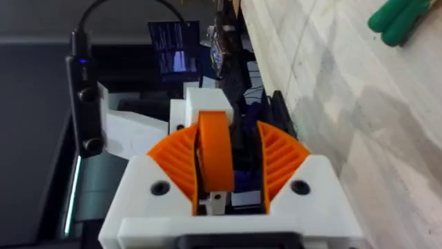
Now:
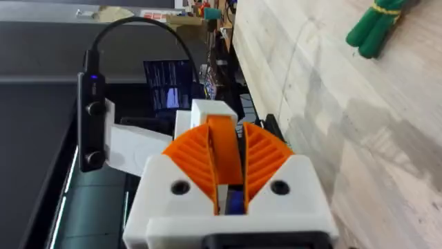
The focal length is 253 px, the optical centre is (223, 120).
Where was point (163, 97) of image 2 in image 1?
[169, 60]
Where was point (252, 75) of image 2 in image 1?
[260, 45]
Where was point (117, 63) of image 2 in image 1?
[122, 23]
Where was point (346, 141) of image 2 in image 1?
[356, 132]
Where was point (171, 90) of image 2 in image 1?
[178, 53]
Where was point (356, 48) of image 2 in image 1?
[379, 34]
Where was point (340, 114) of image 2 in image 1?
[353, 103]
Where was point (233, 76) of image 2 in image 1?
[241, 42]
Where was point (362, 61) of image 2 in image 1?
[384, 47]
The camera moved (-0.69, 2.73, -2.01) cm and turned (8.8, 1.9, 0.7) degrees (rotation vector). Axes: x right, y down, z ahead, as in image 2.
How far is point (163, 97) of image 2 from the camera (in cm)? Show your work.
Same point in image 1: (169, 60)
Lens distortion: small
Without the rotation = (169, 60) rotated by (-8.8, -1.9, -0.7) degrees = (161, 100)
Shift in y = 100 − 97 = 3 px, too small to triangulate
Estimated depth ≈ 177.4 cm
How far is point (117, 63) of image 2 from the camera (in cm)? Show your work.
Same point in image 1: (122, 23)
Lens distortion: small
Without the rotation = (122, 23) rotated by (-8.8, -1.9, -0.7) degrees = (116, 66)
Shift in y = 66 − 63 = 3 px, too small to triangulate
Estimated depth ≈ 260.2 cm
